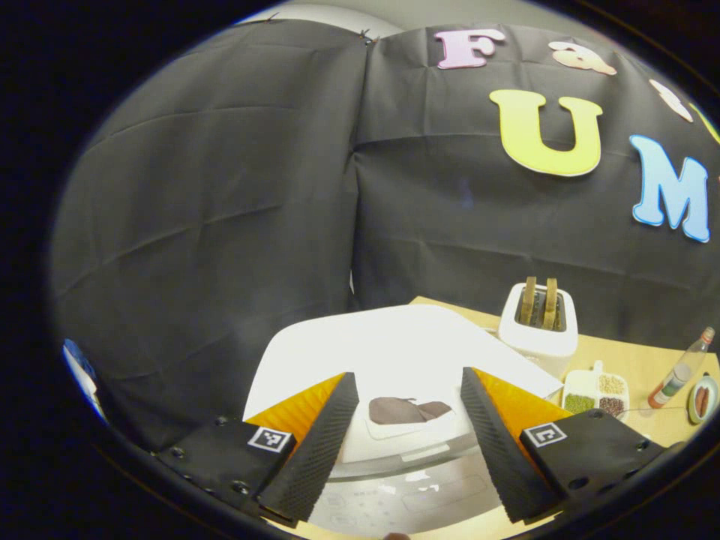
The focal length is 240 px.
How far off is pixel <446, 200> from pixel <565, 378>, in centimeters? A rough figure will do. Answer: 65 centimeters
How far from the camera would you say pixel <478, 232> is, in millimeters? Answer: 640 millimeters
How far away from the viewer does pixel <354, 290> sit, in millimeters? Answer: 1049 millimeters
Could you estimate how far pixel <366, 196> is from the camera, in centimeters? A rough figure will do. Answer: 86 centimeters
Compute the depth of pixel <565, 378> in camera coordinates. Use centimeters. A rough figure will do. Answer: 31 centimeters
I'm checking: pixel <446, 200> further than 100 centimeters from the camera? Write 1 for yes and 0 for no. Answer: 0
